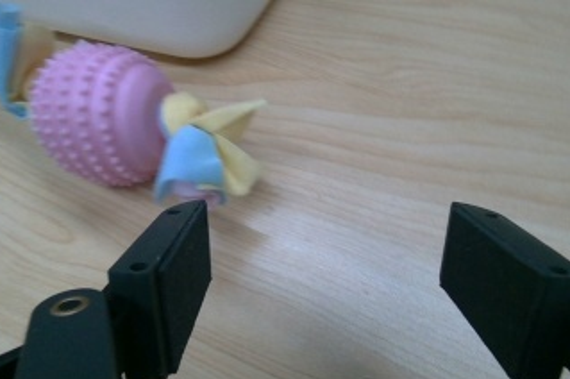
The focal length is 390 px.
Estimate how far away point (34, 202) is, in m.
0.178
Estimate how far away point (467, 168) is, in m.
0.178
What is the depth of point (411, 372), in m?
0.134
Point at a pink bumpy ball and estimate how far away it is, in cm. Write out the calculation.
Pixel: (100, 88)
Edge pixels: (88, 178), (109, 45)
Size in the image = sqrt((109 - 88)**2 + (178 - 45)**2) = 135 px
Actual size ~ 5.2 cm
Distance = focal length * actual size / size in the image = 390 * 5.2 / 135 = 15.0 cm
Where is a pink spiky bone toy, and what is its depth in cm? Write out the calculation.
Pixel: (127, 131)
Edge pixels: (87, 177), (134, 52)
Size in the image = sqrt((134 - 87)**2 + (177 - 52)**2) = 134 px
Actual size ~ 5.3 cm
Distance = focal length * actual size / size in the image = 390 * 5.3 / 134 = 15.4 cm
